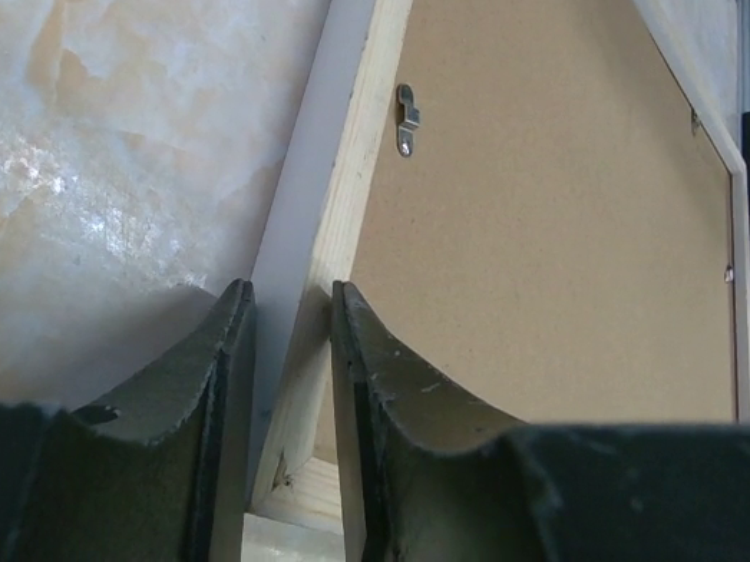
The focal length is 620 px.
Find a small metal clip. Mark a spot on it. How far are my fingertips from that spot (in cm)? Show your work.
Where the fingertips would meet: pixel (292, 298), depth ~ 14.9 cm
Small metal clip: pixel (410, 116), depth ~ 19.5 cm
Forward = object depth - fingertip depth = 19.5 - 14.9 = 4.6 cm
Right of the fingertips ~ 3.7 cm
Down from the fingertips ~ -5.1 cm
Straight-line distance = sqrt(forward**2 + right**2 + down**2) = sqrt(4.6**2 + 3.7**2 + (-5.1)**2) = 7.8 cm
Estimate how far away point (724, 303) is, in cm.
44.9
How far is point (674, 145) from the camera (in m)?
0.406
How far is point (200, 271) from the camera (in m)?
0.149
